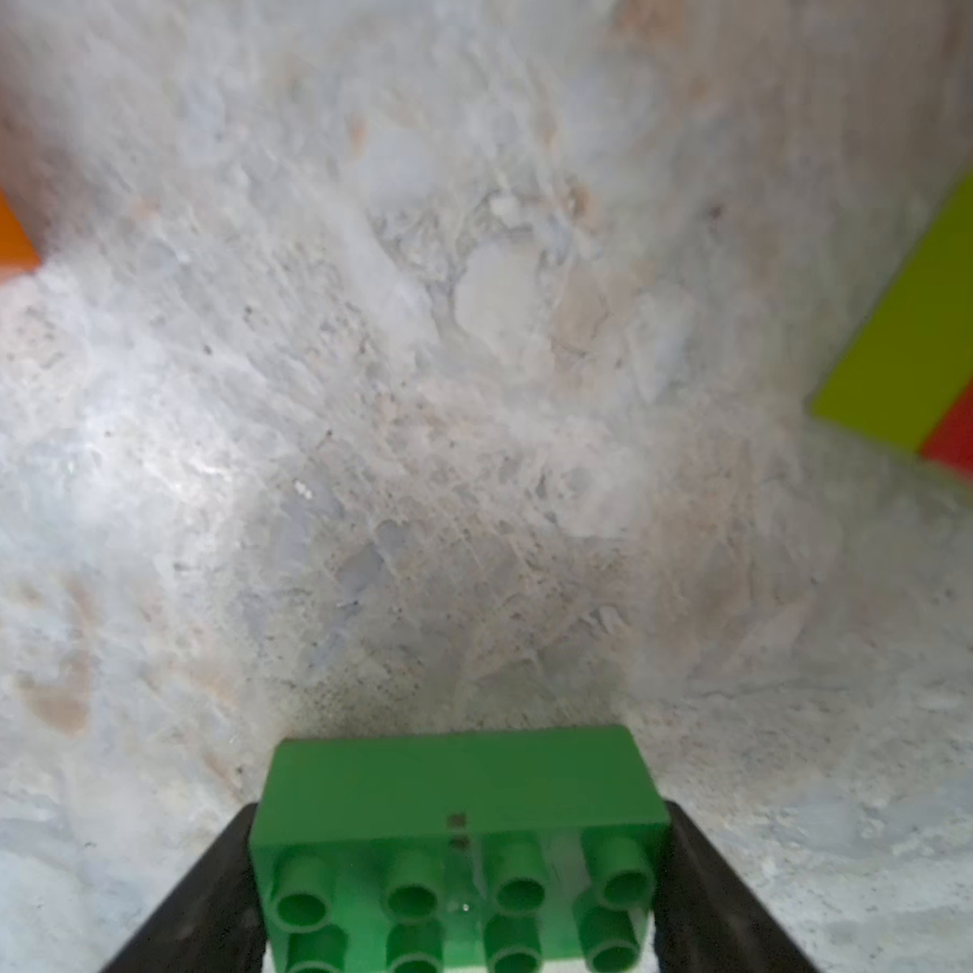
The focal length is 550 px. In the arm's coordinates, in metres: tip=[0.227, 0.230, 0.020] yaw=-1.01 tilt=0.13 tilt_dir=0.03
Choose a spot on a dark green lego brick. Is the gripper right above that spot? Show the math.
Dark green lego brick: pixel (470, 849)
Going straight down, the gripper lands at: (455, 825)
Offset right in the image ≈ 0.002 m
Offset up in the image ≈ 0.011 m, after correcting for the viewing angle (in raw pixels, the point is below the landing spot)
Image right, in the arm's axes = (cos(yaw), sin(yaw)) = (cos(-1.01), sin(-1.01)) = (0.532, -0.847)
Image up, in the arm's axes = (-sin(yaw), cos(yaw)) = (0.847, 0.532)
Move = offset right × image right + offset up × image up = 0.002 × (0.532, -0.847) + 0.011 × (0.847, 0.532) = (0.010, 0.004) m
Goal = tip + move = (0.227, 0.230) + (0.010, 0.004) = (0.237, 0.234) m
Length of the move = √(0.010² + 0.004²) = 0.011 m
Lined up (within 0.02 m)? 0.011 < 0.02, so yes
